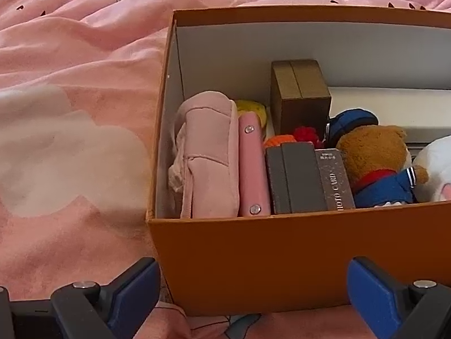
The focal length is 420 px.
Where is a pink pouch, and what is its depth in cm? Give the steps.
Position in the image: (203, 176)
Edges: (175, 154), (237, 154)
Apparent size = 237 - 175 = 62 px
Real size: about 4.0 cm
Distance from the camera = focal length * real size / apparent size = 420 * 4.0 / 62 = 27.1 cm
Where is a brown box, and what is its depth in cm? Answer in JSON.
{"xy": [301, 98], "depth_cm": 34.5}
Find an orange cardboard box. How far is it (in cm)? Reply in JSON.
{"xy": [275, 262], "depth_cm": 22.4}
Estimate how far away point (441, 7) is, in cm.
53.0
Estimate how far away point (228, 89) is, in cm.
40.3
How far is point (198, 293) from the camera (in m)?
0.248
